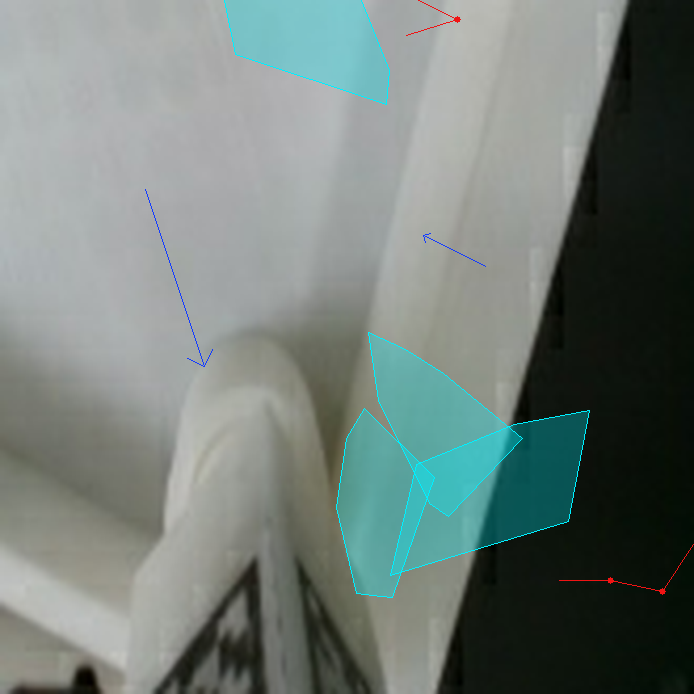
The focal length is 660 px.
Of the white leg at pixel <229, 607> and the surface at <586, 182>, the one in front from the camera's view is the white leg at pixel <229, 607>.
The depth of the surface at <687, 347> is 7 inches.
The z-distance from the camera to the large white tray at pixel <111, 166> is 6 inches.
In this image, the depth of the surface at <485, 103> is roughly 5 inches.
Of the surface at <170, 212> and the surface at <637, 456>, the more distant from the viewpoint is the surface at <637, 456>.
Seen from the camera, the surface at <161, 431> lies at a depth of 6 inches.
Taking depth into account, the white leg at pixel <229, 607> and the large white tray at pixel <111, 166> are 3 inches apart.
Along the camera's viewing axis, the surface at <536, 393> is 7 inches out.
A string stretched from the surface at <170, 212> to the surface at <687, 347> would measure 5 inches.
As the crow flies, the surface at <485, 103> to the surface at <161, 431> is 3 inches.
